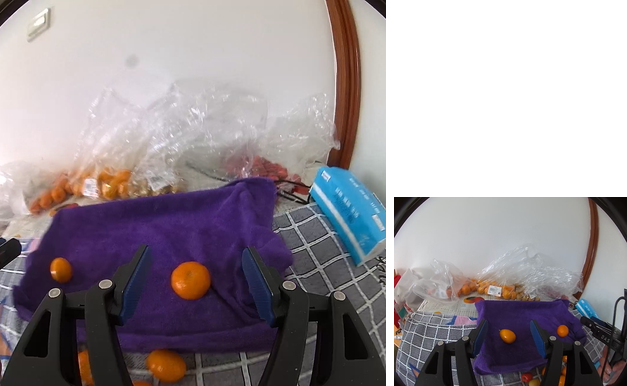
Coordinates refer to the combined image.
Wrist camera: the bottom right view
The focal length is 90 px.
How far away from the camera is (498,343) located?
0.636 feet

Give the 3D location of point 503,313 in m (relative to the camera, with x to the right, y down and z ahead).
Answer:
(-0.018, 0.048, 0.273)

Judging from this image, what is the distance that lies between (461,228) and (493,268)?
249mm

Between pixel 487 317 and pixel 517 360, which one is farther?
pixel 487 317

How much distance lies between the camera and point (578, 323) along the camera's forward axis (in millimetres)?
242

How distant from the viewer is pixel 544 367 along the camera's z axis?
15.2 cm

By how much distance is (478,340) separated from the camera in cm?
7.3

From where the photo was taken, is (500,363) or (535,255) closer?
(500,363)

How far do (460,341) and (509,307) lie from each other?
0.228 metres

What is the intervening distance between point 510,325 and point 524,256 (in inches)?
9.96

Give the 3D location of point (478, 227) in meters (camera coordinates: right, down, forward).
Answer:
(-0.130, -0.302, 0.276)

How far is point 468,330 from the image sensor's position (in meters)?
0.207

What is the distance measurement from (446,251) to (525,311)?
439 millimetres

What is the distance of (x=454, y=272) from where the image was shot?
0.224 metres

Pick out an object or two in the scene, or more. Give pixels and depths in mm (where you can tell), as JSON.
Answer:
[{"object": "oval orange fruit", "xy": [507, 335], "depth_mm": 192}, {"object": "purple towel-lined tray", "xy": [525, 313], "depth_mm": 301}, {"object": "red bag", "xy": [395, 317]}]

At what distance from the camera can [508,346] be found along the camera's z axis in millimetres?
191

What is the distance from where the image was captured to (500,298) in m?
0.347

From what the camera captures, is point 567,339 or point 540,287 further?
point 540,287
